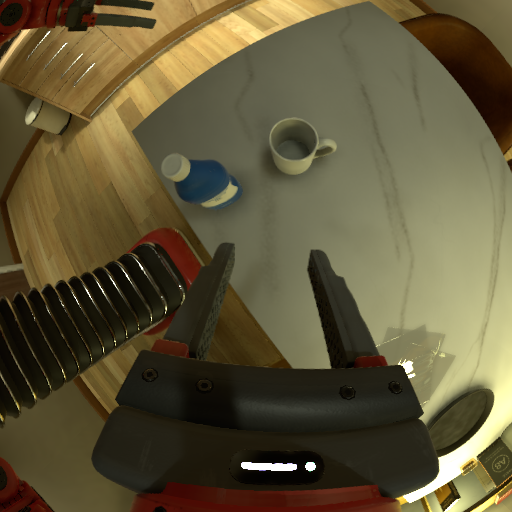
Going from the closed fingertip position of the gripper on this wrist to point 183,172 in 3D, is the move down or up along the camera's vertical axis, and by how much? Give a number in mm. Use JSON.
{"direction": "up", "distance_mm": 92}

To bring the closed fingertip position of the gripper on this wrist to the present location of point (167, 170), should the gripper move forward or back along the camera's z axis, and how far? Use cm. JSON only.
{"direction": "forward", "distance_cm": 6.8}

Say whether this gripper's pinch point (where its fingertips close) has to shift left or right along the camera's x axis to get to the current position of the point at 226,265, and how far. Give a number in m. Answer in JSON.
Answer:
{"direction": "left", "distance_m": 0.028}

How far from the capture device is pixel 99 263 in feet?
4.495

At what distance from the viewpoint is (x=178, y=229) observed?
1.209 metres

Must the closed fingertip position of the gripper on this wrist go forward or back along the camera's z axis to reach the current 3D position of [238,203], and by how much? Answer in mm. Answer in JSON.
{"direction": "forward", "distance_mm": 288}

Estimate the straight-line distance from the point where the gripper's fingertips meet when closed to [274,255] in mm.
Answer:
290

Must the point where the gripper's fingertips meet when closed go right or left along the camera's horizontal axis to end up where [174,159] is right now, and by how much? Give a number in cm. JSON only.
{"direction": "left", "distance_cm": 10.1}

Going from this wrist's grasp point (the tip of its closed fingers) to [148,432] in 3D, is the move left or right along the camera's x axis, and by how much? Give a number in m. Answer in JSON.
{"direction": "left", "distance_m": 0.035}

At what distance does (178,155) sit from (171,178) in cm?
2.7

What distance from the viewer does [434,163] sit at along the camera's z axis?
388 mm

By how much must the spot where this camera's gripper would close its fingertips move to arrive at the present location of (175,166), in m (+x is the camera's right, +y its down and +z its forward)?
(-0.099, -0.098, 0.066)

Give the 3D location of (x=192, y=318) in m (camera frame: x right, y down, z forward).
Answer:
(-0.025, 0.025, 0.090)

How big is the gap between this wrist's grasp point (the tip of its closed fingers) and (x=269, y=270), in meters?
0.295

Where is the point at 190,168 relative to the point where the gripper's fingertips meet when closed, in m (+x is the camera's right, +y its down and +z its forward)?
(-0.088, -0.103, 0.088)

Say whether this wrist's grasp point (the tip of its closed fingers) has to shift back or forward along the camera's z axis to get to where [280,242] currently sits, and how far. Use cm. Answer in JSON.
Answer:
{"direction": "forward", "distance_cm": 28.5}

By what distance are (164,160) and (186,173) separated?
0.030 metres

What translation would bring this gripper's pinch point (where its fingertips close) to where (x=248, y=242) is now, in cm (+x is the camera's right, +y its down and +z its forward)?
(-2.6, -2.7, 29.3)

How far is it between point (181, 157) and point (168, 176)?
25 millimetres

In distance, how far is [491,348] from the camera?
397 mm
